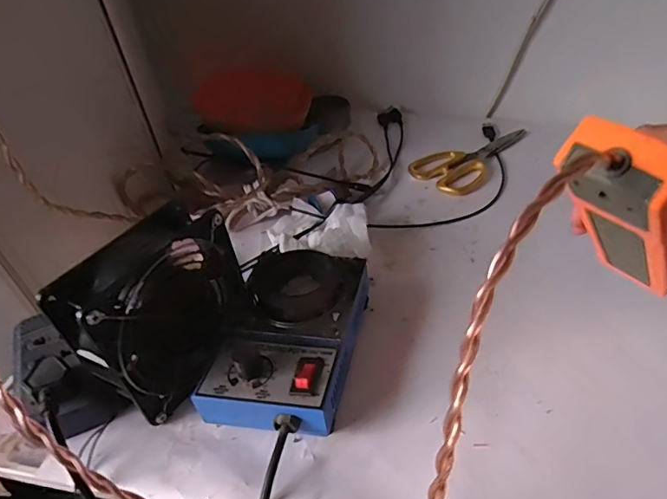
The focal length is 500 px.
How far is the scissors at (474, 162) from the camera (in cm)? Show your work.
Opposite edges: (408, 168), (526, 134)
Actual size across the view: about 15.4 cm
Size in the image = sqrt((526 - 408)^2 + (168 - 134)^2) = 123 px
Depth = focal length * actual size / size in the image = 500 * 15.4 / 123 = 62.6 cm
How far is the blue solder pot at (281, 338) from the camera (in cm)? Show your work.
Opposite edges: (307, 249), (257, 429)
Actual size across the view: about 14.4 cm
Size in the image = sqrt((307 - 257)^2 + (429 - 249)^2) = 187 px
Depth = focal length * actual size / size in the image = 500 * 14.4 / 187 = 38.5 cm
